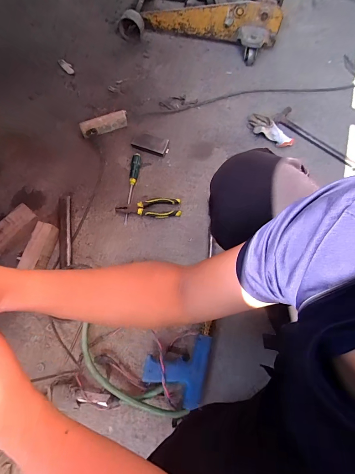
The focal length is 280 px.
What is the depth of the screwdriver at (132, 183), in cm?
88.1
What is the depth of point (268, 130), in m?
0.922
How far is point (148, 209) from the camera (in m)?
0.847
